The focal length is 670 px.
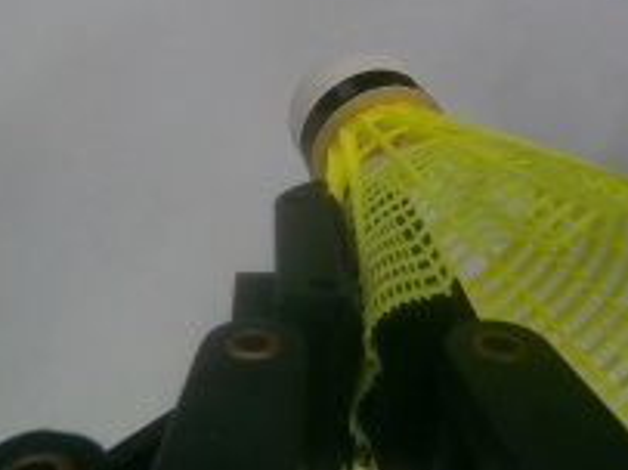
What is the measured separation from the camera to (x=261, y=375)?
0.07m

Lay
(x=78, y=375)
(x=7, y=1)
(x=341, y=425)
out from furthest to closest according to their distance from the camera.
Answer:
(x=7, y=1), (x=78, y=375), (x=341, y=425)

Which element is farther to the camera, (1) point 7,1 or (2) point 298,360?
(1) point 7,1

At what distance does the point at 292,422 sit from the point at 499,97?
313mm

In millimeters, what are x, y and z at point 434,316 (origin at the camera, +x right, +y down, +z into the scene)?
(14, 10, 81)

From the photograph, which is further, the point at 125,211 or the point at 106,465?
the point at 125,211

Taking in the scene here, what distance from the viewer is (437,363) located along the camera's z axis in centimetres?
8.0

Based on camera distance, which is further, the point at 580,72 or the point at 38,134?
the point at 580,72

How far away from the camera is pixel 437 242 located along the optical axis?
8.8cm

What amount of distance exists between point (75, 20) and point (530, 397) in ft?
0.80

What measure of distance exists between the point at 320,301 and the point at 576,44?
368mm

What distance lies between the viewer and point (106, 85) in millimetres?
250

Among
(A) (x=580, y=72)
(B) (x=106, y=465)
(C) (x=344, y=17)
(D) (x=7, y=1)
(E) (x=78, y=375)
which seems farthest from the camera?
(A) (x=580, y=72)

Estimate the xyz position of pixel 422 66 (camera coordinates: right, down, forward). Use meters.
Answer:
(0.053, -0.084, 0.332)

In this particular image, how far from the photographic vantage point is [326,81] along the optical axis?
0.12 metres

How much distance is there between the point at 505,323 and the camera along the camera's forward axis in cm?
7.8

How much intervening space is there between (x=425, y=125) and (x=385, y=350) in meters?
0.04

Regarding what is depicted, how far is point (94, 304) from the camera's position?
0.21 metres

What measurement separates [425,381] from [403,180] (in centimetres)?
2.9

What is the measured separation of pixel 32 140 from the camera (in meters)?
0.23

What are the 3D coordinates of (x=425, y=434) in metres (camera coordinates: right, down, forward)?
(0.013, 0.024, 0.082)

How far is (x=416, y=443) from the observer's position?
0.08m

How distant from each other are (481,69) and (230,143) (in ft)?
0.51
